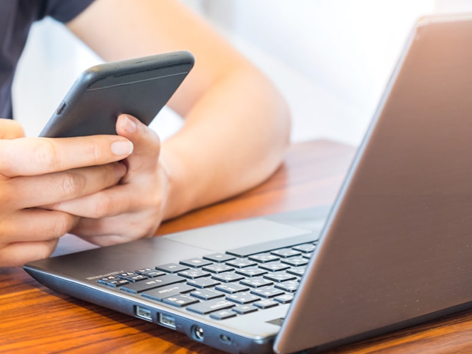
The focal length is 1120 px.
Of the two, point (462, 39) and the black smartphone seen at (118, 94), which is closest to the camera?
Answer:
point (462, 39)
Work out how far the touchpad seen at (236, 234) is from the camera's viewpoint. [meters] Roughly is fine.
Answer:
0.89 meters
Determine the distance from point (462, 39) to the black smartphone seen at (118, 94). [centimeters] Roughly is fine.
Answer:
25 centimeters
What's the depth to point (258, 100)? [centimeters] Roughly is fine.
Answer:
119 centimeters
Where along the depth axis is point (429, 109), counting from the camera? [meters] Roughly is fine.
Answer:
0.64 meters
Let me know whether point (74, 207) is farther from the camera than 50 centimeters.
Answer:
yes
